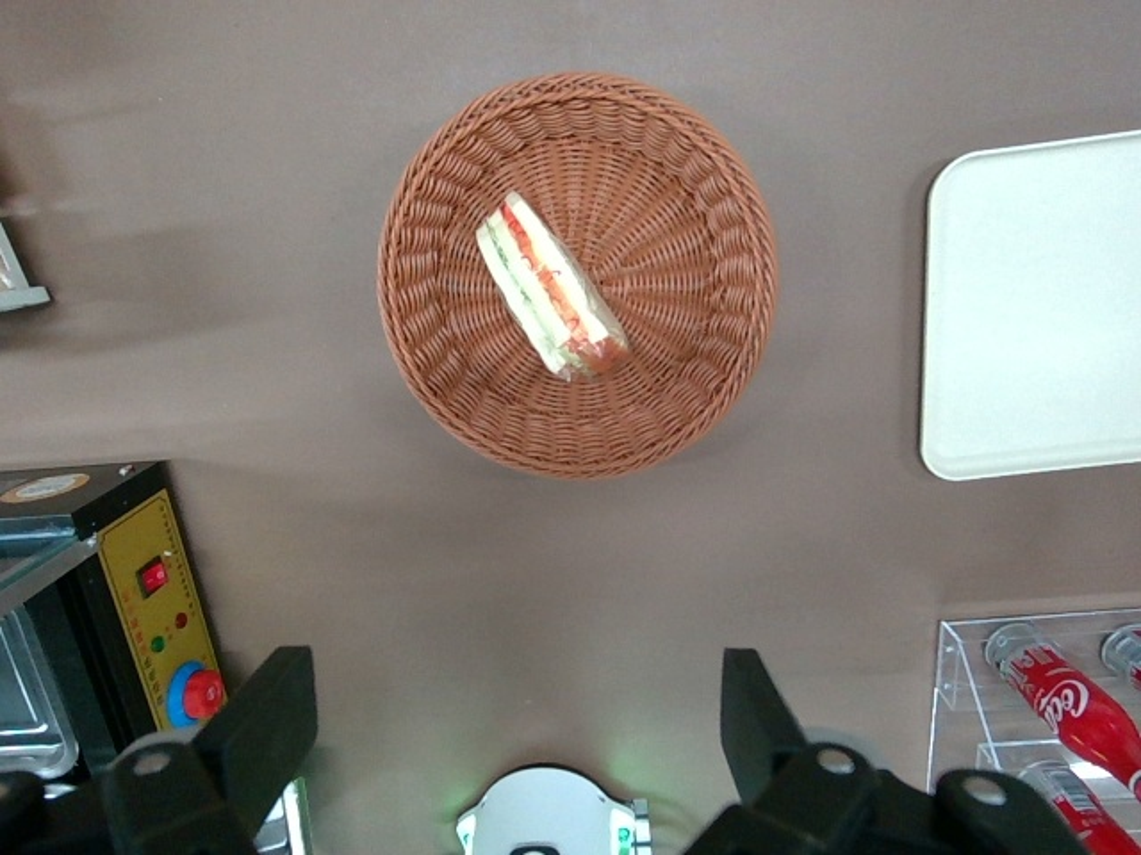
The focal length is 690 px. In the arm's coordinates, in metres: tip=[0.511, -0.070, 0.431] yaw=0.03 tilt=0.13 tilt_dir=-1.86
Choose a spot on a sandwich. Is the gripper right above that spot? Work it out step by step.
Sandwich: at (549, 291)
Where the gripper would land: (578, 351)
Gap right in the image ≈ -0.016 m
Gap up in the image ≈ 0.058 m
Image right, in the arm's axes = (cos(yaw), sin(yaw)) = (cos(0.03), sin(0.03)) = (1.000, 0.030)
Image up, in the arm's axes = (-sin(yaw), cos(yaw)) = (-0.030, 1.000)
Move = gap right × image right + gap up × image up = -0.016 × (1.000, 0.030) + 0.058 × (-0.030, 1.000) = (-0.018, 0.058) m
New position = tip + move = (0.511, -0.070) + (-0.018, 0.058) = (0.493, -0.012) m
Distance to move = √((-0.018)² + 0.058²) = 0.061 m
Lined up (within 0.02 m)? 0.061 ≥ 0.02, so no
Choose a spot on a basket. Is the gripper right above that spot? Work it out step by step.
Basket: at (694, 341)
Where the gripper would land: (578, 351)
Gap right in the image ≈ 0.093 m
Gap up in the image ≈ 0.010 m
Image right, in the arm's axes = (cos(yaw), sin(yaw)) = (cos(0.03), sin(0.03)) = (1.000, 0.030)
Image up, in the arm's axes = (-sin(yaw), cos(yaw)) = (-0.030, 1.000)
Move = gap right × image right + gap up × image up = 0.093 × (1.000, 0.030) + 0.010 × (-0.030, 1.000) = (0.093, 0.013) m
New position = tip + move = (0.511, -0.070) + (0.093, 0.013) = (0.604, -0.057) m
Distance to move = √(0.093² + 0.013²) = 0.094 m
Lined up (within 0.02 m)? 0.094 ≥ 0.02, so no
